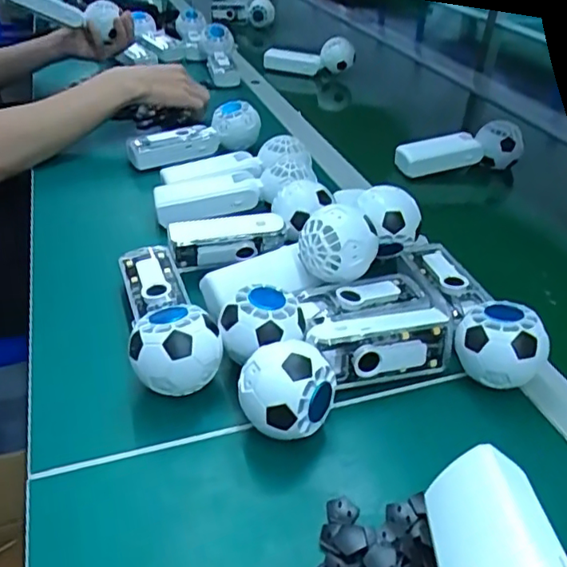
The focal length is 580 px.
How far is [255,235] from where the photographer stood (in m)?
0.538

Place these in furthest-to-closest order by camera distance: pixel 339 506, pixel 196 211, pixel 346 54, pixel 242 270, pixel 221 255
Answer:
1. pixel 346 54
2. pixel 196 211
3. pixel 221 255
4. pixel 242 270
5. pixel 339 506

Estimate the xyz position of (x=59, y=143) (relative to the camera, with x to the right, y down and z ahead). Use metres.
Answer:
(-0.282, -0.176, 0.733)

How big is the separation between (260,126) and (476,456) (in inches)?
23.74

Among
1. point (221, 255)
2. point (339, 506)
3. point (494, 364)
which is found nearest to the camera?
point (339, 506)

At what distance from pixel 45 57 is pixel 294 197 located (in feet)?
2.108

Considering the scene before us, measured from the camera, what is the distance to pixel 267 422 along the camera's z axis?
0.359m

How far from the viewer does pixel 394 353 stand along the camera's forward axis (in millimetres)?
420

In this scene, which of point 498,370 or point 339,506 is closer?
point 339,506

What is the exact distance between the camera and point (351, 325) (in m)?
0.422

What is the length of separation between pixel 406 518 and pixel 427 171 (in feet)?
1.701

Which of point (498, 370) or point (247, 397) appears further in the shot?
point (498, 370)

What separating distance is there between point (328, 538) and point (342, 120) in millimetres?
954

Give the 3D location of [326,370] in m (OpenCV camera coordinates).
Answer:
(0.028, 0.056, 0.377)

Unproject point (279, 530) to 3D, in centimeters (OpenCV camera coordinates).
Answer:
(-0.3, 14.4, 33.9)

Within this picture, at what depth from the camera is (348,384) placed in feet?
1.401

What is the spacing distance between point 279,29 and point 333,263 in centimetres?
218.5

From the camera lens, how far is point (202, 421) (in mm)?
399

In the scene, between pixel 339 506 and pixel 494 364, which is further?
pixel 494 364

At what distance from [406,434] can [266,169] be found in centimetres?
33.6

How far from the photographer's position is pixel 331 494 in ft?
1.166

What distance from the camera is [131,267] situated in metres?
0.511

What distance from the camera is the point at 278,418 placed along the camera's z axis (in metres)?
0.359
